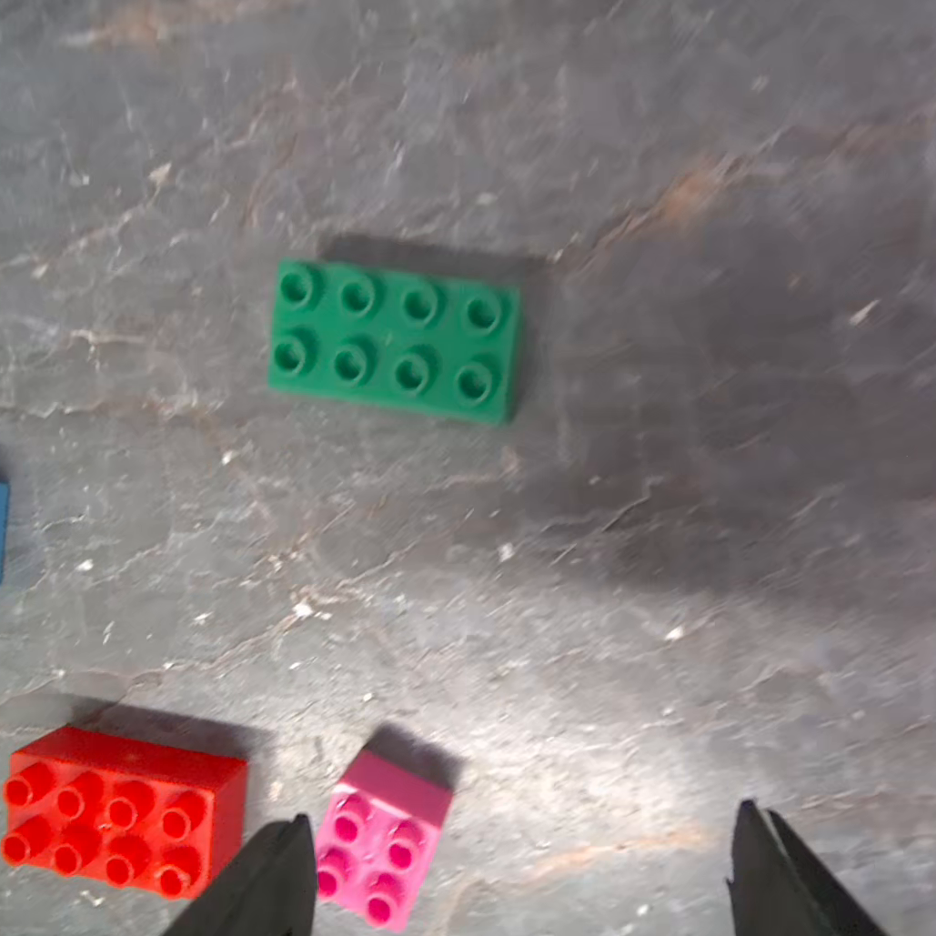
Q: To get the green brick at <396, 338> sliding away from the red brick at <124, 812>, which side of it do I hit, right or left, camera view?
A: Left
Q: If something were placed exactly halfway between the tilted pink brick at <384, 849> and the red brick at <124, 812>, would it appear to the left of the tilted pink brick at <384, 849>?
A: Yes
